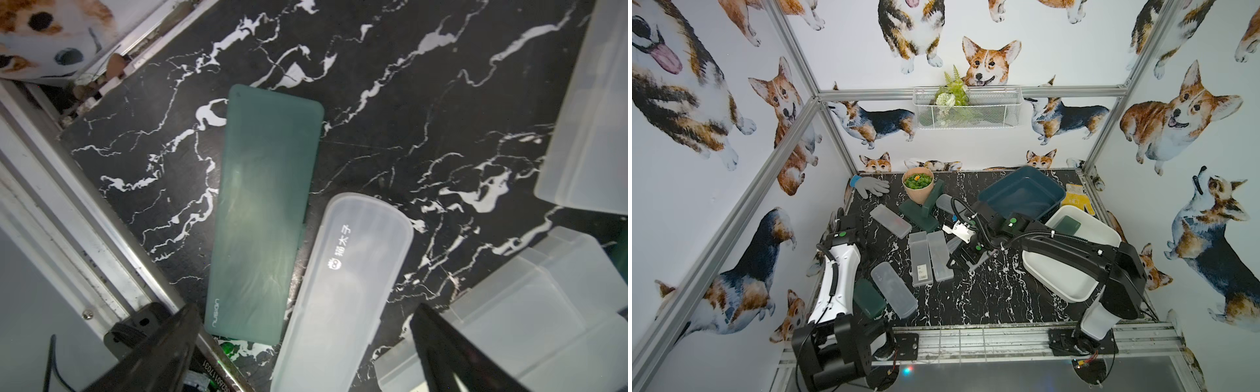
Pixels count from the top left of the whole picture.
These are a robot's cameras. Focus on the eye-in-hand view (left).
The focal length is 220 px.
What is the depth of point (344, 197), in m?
0.176
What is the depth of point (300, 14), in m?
0.164
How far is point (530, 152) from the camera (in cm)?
17.9
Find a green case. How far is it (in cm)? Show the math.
Pixel: (265, 209)
Edges: (238, 340), (278, 93)
Size in the image = sqrt((278 - 238)^2 + (340 - 93)^2) = 250 px
Real size: about 19.4 cm
Distance from the camera = focal length * real size / size in the image = 220 * 19.4 / 250 = 17.1 cm
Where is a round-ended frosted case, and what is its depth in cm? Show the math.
Pixel: (342, 287)
Edges: (300, 287), (381, 313)
Size in the image = sqrt((381 - 300)^2 + (313 - 287)^2) = 85 px
Real size: about 7.4 cm
Distance from the camera = focal length * real size / size in the image = 220 * 7.4 / 85 = 19.2 cm
